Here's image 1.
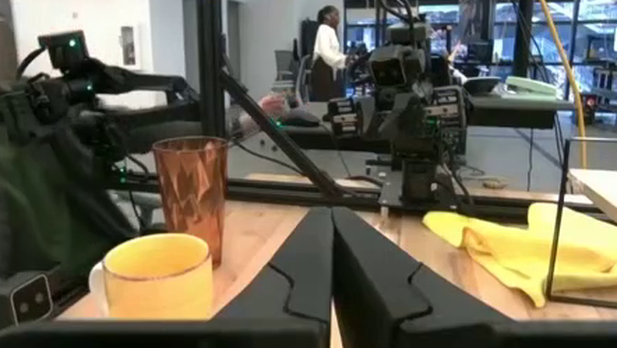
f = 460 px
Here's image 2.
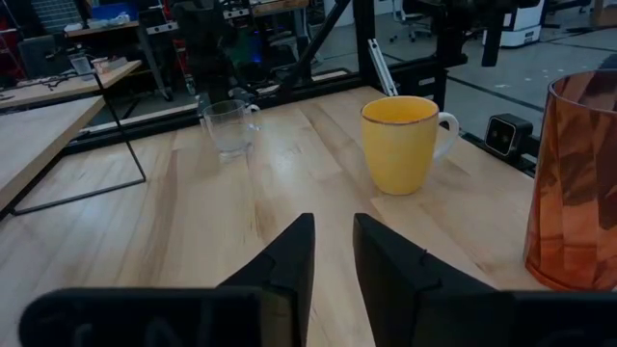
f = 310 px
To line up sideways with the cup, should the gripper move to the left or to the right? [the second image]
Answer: right
